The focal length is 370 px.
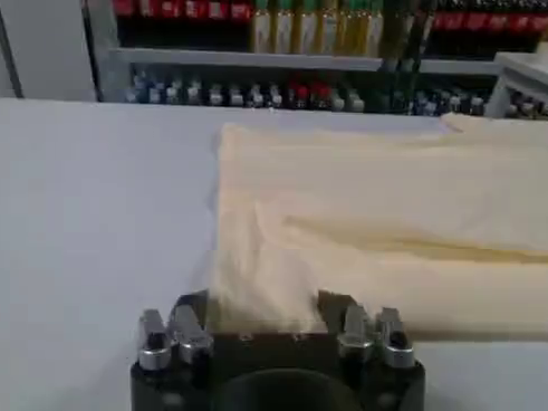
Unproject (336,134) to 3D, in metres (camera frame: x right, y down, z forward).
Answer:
(0.079, -0.090, 0.480)

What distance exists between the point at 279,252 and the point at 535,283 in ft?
0.596

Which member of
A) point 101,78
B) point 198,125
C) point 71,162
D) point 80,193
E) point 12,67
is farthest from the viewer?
point 12,67

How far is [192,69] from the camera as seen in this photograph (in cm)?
140.2

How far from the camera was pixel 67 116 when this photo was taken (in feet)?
1.524

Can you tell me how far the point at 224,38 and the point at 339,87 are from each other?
0.502 m

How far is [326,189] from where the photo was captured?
14.28 inches

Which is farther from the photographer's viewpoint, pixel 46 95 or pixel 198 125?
pixel 46 95

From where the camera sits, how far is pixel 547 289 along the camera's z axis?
0.270 meters

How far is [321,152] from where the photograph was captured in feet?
1.420

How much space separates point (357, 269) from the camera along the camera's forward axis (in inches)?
10.49

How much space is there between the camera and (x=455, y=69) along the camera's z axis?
4.164ft

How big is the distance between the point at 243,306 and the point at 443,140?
385 millimetres

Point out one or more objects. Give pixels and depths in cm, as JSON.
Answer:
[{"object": "T-shirt", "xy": [409, 211], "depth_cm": 33.9}]

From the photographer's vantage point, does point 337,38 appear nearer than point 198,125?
No

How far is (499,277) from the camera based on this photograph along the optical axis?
0.277m

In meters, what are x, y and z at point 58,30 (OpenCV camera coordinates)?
(-0.998, -0.810, 1.627)

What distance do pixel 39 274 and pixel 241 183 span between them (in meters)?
0.188
